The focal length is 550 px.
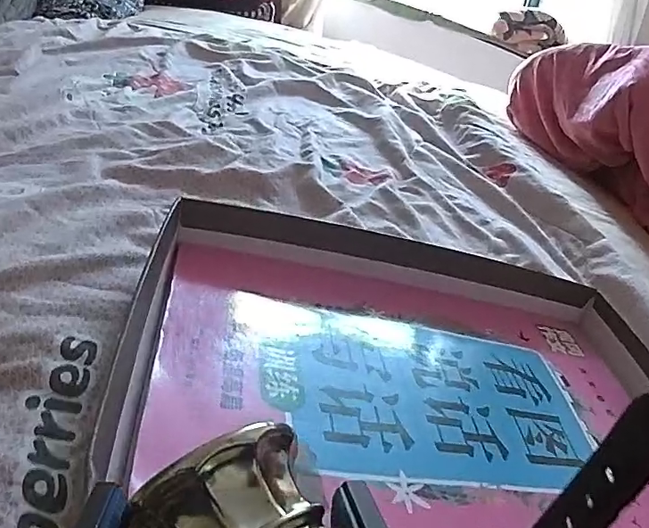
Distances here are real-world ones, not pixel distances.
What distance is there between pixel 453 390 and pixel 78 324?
18.2cm

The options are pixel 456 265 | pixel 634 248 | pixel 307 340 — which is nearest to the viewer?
pixel 307 340

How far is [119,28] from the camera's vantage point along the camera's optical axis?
89.1 centimetres

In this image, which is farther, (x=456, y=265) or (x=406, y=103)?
(x=406, y=103)

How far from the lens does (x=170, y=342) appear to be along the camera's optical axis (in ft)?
0.764

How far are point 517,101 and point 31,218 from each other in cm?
106.5

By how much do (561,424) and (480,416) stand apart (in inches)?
2.11

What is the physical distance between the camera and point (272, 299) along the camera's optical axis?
0.288 meters

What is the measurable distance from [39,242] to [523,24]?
3.143m

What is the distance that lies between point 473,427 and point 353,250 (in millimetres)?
136

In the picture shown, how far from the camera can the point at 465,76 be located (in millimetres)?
2914

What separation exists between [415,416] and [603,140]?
83.4 centimetres

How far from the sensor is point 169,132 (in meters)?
0.478

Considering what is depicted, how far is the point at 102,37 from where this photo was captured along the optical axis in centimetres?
80.6

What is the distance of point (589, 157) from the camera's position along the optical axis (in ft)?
3.081

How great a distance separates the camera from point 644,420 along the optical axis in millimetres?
94

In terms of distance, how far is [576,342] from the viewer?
35.0 cm

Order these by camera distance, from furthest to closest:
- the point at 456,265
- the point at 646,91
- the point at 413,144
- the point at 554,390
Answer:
1. the point at 646,91
2. the point at 413,144
3. the point at 456,265
4. the point at 554,390

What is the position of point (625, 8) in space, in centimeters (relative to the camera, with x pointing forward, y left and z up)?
(264.9, -182.2, 156.7)

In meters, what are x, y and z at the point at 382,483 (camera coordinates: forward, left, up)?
(0.196, -0.024, -0.082)

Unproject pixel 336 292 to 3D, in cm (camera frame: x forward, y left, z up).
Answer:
(31.3, -0.7, -1.6)

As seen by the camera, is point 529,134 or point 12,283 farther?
point 529,134

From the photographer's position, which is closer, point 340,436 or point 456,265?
point 340,436
